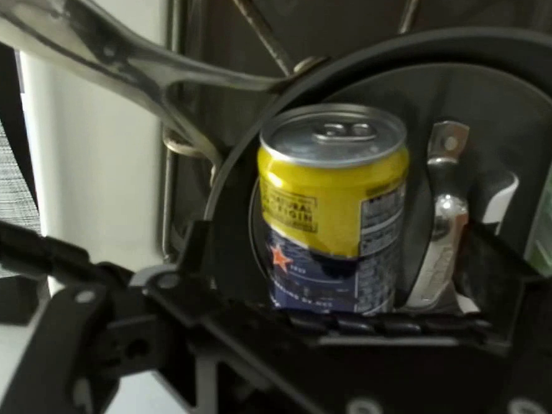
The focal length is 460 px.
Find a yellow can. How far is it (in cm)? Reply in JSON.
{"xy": [335, 205], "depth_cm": 15.6}
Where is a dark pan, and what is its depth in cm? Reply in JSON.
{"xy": [499, 44], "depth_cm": 16.9}
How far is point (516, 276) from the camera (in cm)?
12.6
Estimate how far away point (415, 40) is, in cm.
16.1
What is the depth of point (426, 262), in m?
0.20
